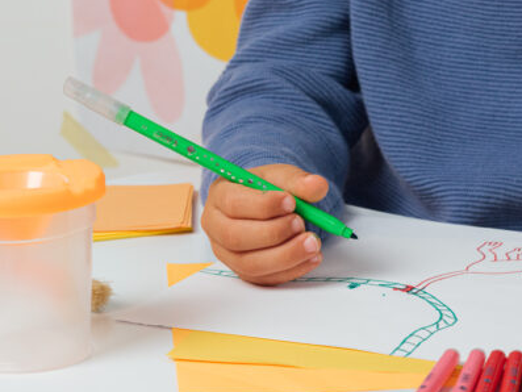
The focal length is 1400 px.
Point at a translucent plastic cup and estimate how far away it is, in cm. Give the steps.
Pixel: (20, 258)
Endpoints: (15, 158), (28, 371)
Apparent size = sqrt((28 - 15)**2 + (371 - 158)**2) = 213 px
Physical size ~ 9.4 cm
Distance from the camera = focal length * physical size / apparent size = 1400 * 9.4 / 213 = 61.8 cm
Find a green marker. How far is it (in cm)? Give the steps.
Pixel: (192, 151)
Endpoints: (63, 83), (355, 236)
Apparent size = sqrt((355 - 63)**2 + (236 - 83)**2) = 330 px
Physical size ~ 16.7 cm
Distance from the camera = focal length * physical size / apparent size = 1400 * 16.7 / 330 = 70.8 cm
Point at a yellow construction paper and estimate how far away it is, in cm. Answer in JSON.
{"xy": [351, 365], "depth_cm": 63.9}
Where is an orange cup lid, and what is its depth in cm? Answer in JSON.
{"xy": [16, 186], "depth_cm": 64.5}
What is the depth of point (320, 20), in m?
1.031
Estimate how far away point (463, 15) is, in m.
1.020
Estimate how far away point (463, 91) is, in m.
1.022
